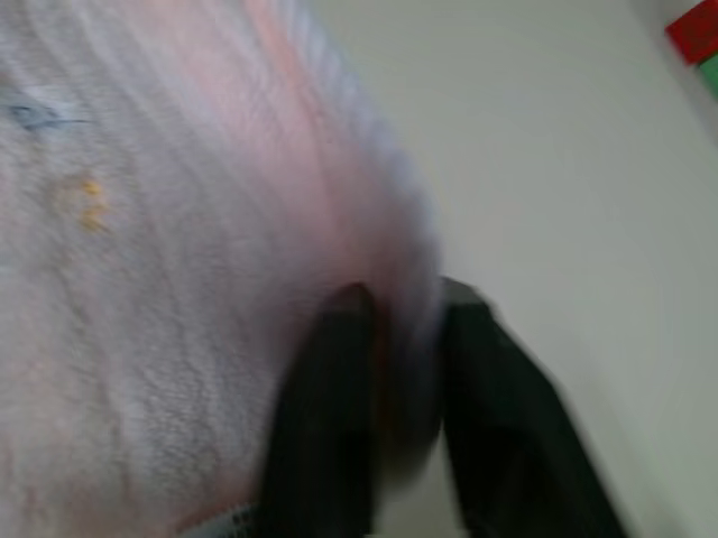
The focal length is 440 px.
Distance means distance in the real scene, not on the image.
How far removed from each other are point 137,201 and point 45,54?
43 mm

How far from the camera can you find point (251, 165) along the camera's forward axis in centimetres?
11.0

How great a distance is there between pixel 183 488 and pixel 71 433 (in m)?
0.021

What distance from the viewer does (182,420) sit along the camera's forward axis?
0.079 m

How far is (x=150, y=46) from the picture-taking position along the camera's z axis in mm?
116

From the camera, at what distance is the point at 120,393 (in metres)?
0.077

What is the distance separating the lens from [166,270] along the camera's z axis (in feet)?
0.298

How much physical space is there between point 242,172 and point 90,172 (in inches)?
1.30

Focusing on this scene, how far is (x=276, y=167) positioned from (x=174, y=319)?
46mm

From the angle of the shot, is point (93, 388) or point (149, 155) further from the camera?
point (149, 155)

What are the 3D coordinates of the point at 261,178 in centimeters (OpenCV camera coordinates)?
(-2.3, -2.2, 10.9)

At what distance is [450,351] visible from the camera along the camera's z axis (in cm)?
6.7

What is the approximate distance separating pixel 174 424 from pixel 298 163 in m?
0.066

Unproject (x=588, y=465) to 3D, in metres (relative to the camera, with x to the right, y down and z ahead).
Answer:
(0.033, 0.028, 0.062)

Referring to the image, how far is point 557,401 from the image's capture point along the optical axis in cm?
6.6

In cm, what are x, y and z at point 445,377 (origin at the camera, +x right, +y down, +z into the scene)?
(1.4, 1.7, 6.8)

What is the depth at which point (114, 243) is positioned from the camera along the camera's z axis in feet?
0.294

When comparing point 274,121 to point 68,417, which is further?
point 274,121

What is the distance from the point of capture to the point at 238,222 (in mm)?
103

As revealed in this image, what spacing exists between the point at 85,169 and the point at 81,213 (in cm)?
1.1

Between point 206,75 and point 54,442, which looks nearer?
point 54,442
